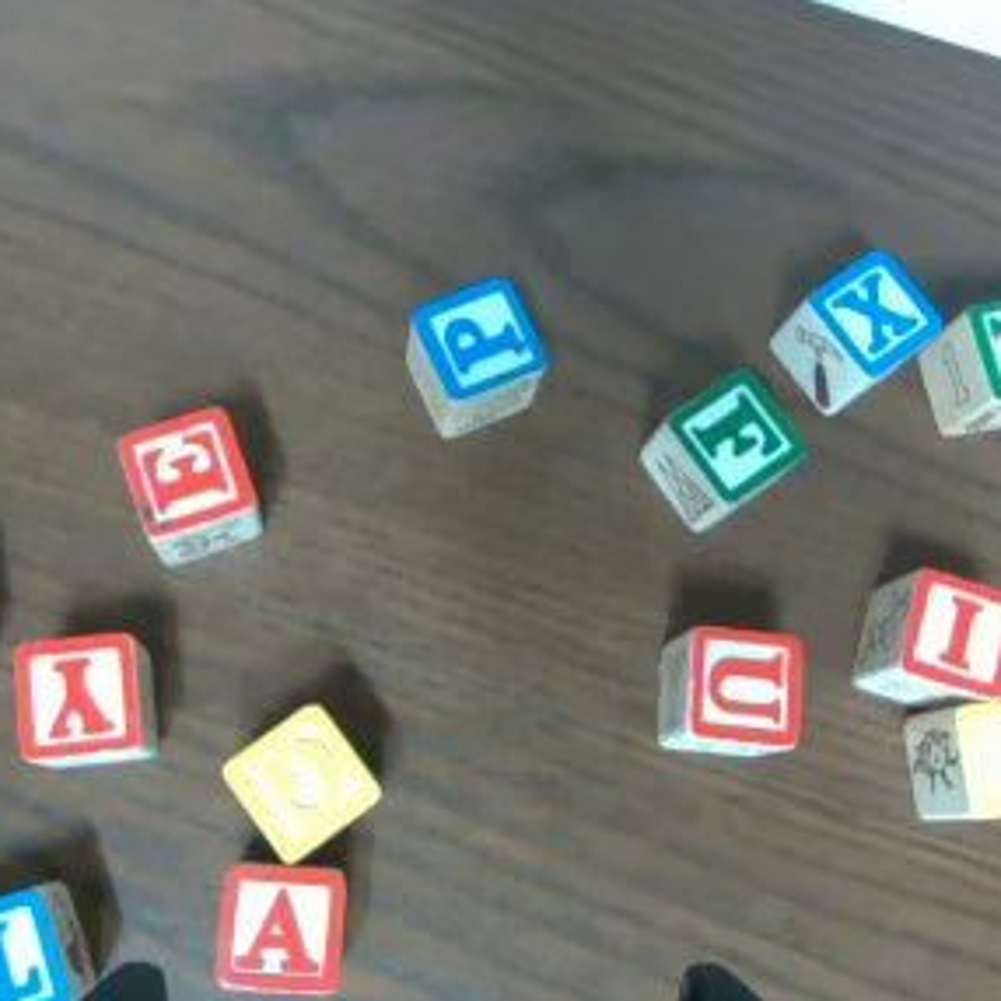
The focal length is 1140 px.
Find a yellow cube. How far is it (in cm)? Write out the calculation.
Pixel: (299, 778)
Edge pixels: (266, 733), (335, 830)
Apparent size = sqrt((335 - 266)^2 + (830 - 733)^2) = 119 px
True size ≈ 3.0 cm
Distance = focal length * true size / apparent size = 1140 * 3.0 / 119 = 28.7 cm
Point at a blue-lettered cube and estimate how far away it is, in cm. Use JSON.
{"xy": [8, 953], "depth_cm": 27.5}
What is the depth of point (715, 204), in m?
0.357
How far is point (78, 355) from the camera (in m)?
0.335
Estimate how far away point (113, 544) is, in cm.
32.5
